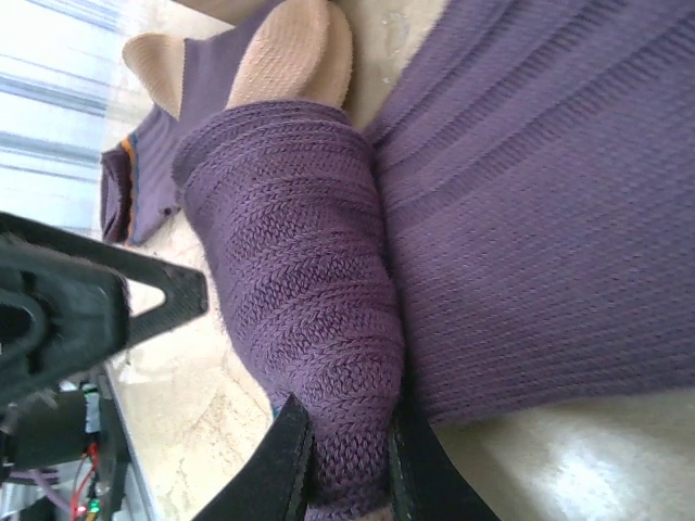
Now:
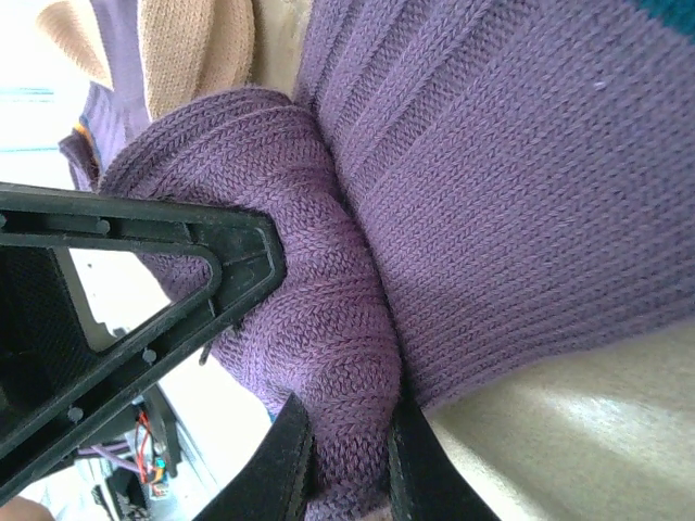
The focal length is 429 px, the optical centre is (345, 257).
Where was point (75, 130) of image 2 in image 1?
[121, 146]
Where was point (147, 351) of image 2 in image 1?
moved
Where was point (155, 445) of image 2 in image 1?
[97, 484]
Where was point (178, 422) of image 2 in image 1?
[132, 465]
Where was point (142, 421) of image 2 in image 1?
[90, 454]
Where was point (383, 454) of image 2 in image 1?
on the gripper
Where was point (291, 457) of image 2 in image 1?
on the gripper
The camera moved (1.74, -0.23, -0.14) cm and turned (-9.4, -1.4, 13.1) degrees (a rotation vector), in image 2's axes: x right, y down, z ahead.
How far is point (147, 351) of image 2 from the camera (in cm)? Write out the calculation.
In image 1: it moved, so can't triangulate
Depth: about 8.9 cm
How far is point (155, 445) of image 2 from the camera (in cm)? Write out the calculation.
In image 1: (97, 484)
Lens distortion: small
With the camera's turn undone = (97, 484) rotated by (9.4, 1.4, -13.1) degrees = (174, 442)
Disparity in x = 174 - 155 = 19 px
Pixels from centre = 174 - 345 = -171 px
Depth = (focal length * move right - pixels from centre * move ahead) / disparity = (429 * 1.74 - (-171) * (-0.14)) / 19 = (746.46 - 23.94) / 19 = 722.52 / 19 = 38.0 cm
